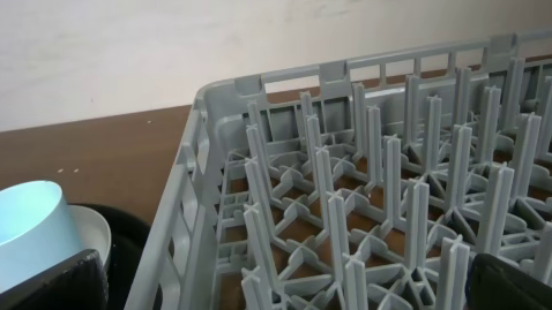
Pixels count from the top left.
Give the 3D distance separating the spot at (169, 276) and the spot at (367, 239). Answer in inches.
Roughly 7.4 in.
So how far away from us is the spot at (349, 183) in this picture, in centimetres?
Roughly 36.9 cm.
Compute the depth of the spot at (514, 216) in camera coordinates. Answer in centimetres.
Roughly 28.8 cm.
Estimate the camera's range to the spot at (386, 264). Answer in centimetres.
Roughly 28.9 cm.
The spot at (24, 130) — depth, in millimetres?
Roughly 665 mm.
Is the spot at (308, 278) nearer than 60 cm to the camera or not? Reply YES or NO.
YES.
